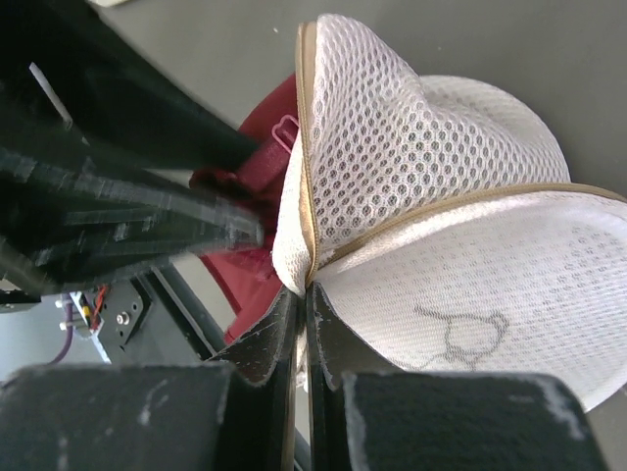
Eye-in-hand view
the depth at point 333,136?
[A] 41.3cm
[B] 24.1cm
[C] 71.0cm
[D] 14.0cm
[D] 14.0cm
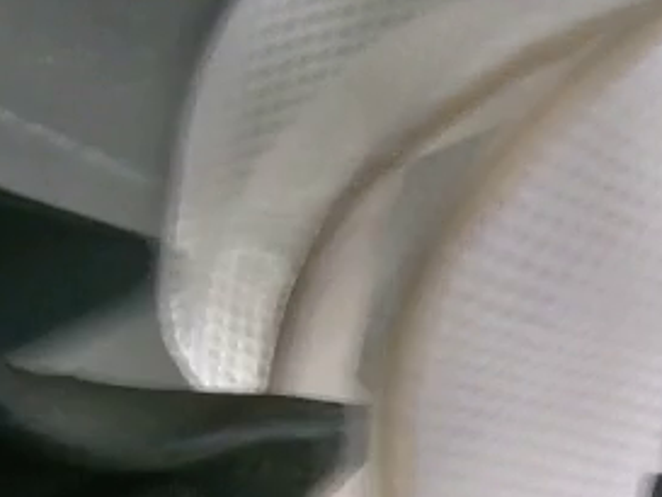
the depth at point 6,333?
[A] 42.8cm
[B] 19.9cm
[B] 19.9cm
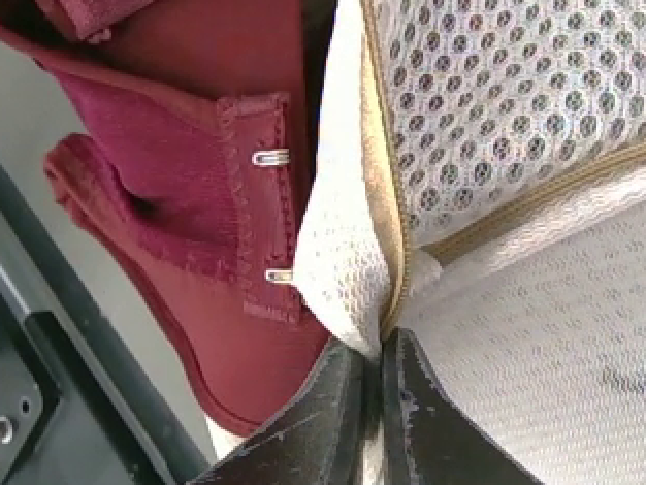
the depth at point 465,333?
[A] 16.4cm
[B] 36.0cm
[A] 16.4cm
